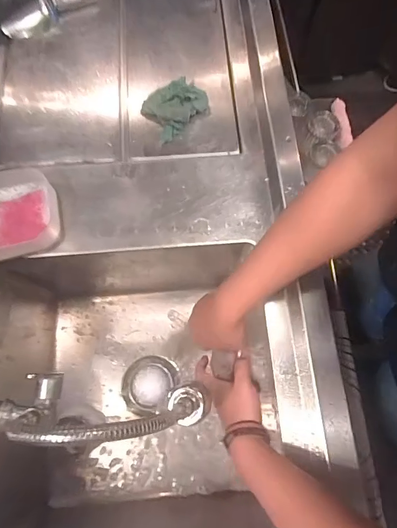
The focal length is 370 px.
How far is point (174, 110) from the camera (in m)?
0.599
